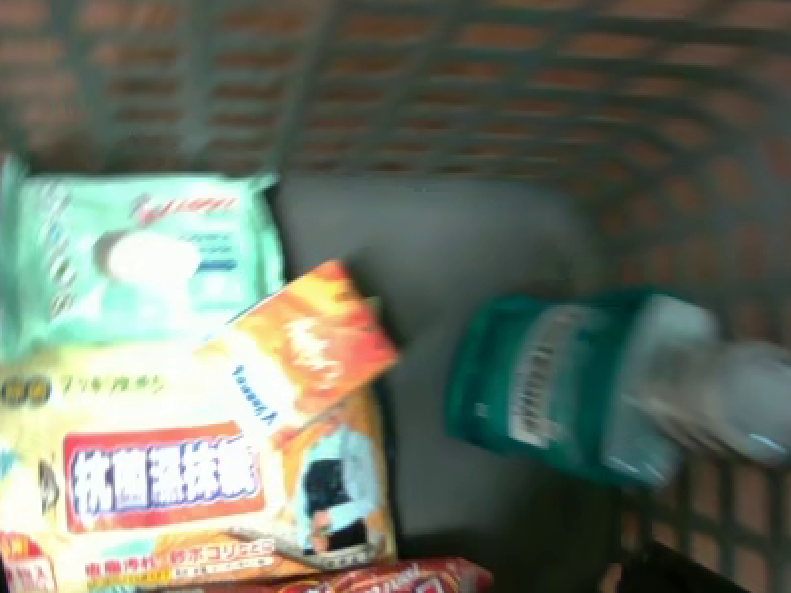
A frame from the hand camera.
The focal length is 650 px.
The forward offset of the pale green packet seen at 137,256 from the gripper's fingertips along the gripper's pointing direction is 7.7 inches.
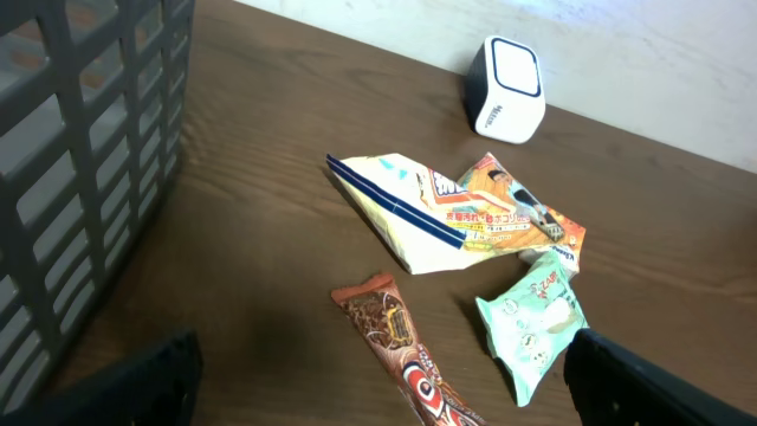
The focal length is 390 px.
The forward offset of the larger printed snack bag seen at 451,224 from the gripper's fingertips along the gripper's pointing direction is 7.9 inches.
